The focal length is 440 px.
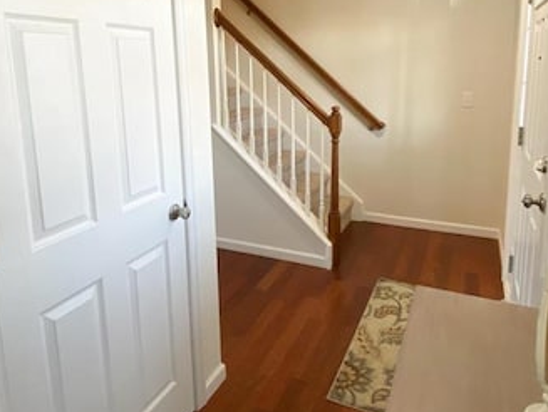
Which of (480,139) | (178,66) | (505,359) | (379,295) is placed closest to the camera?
(505,359)

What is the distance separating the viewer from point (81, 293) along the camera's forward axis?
1.30 m

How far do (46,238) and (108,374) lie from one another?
527 mm

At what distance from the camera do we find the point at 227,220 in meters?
3.36

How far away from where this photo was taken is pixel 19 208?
106cm

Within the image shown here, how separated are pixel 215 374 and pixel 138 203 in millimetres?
970

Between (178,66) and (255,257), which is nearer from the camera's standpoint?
(178,66)

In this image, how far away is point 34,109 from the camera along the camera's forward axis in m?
1.04

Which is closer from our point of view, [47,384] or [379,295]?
[47,384]

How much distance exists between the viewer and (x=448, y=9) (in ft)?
10.6

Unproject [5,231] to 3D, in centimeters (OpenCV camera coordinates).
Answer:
(-64, 5, 104)

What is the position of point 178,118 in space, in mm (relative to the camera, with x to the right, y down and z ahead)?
(-350, -328, 1558)

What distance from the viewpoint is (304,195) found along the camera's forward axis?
11.1ft

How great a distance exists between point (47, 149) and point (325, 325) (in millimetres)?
1837

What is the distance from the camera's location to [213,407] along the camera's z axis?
1.99m

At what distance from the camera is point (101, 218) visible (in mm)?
1302

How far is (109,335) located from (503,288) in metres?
2.48

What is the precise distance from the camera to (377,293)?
2.84 meters

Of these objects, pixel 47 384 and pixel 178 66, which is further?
pixel 178 66

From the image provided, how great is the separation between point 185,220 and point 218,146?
1484 mm

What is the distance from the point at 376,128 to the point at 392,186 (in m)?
0.53

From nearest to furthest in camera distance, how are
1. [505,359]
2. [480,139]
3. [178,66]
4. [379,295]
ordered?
1. [505,359]
2. [178,66]
3. [379,295]
4. [480,139]

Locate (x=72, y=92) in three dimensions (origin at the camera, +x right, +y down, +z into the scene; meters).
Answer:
(-0.54, -0.31, 1.13)
